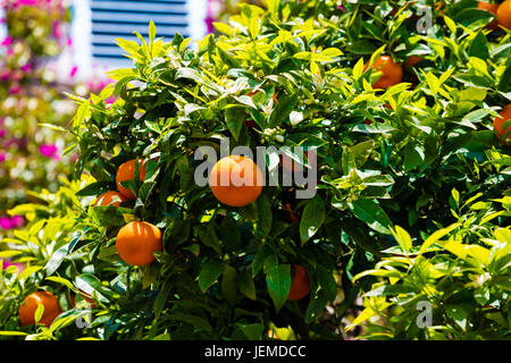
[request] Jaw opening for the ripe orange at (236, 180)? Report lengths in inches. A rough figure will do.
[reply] 3 in
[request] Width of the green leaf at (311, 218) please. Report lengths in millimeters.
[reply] 29 mm
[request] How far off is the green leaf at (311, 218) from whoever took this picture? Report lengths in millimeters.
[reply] 1195 mm
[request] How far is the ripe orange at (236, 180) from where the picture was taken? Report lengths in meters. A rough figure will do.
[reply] 1.15 m
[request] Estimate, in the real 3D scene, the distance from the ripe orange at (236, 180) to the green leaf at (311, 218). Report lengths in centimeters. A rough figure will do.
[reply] 12 cm
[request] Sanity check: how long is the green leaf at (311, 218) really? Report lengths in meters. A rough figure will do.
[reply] 0.07 m
